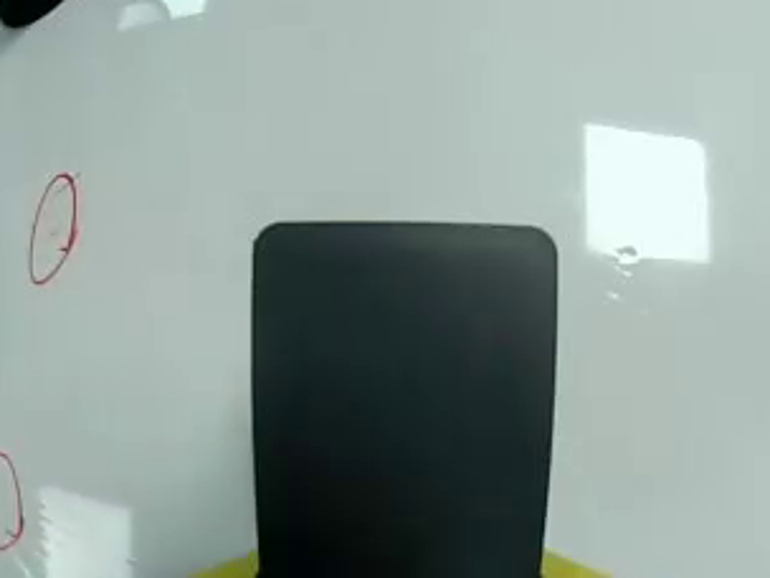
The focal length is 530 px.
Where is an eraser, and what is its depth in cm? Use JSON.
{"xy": [401, 482], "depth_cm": 8.3}
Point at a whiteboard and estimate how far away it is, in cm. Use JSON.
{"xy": [376, 79], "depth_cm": 18.9}
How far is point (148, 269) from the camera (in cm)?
19.7
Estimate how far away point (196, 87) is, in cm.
19.9
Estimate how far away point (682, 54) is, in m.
0.174
